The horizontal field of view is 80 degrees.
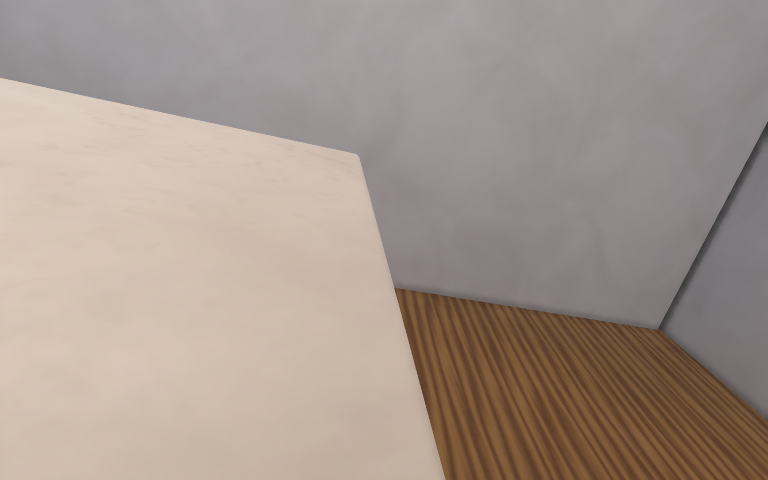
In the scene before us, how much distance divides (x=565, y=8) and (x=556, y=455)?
1.61 meters

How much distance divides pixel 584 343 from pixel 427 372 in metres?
0.91

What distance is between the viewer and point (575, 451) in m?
1.42

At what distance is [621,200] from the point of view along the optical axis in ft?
6.94

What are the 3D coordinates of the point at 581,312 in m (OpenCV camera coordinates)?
(1.012, 0.372, 2.339)

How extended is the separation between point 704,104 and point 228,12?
2.00 meters

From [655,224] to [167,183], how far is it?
2266 mm

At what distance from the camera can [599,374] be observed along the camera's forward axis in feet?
6.15

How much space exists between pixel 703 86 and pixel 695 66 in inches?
3.94

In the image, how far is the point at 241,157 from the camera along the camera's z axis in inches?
28.31

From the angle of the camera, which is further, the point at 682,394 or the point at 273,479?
the point at 682,394

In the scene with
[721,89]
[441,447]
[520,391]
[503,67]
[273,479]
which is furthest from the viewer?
[721,89]

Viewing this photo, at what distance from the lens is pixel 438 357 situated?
67.45 inches

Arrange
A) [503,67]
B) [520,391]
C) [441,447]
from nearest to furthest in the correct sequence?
[441,447]
[520,391]
[503,67]

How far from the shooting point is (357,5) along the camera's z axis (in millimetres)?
1687

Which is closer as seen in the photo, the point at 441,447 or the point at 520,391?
the point at 441,447

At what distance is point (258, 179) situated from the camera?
2.081 ft

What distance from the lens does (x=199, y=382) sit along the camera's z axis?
0.26 metres

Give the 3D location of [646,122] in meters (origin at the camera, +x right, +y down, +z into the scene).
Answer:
(1.141, -0.511, 1.983)

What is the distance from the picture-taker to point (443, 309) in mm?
2077

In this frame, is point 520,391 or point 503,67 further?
point 503,67

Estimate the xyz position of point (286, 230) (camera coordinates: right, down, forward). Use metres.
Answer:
(-0.105, -0.010, 0.490)

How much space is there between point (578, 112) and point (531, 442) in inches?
52.37
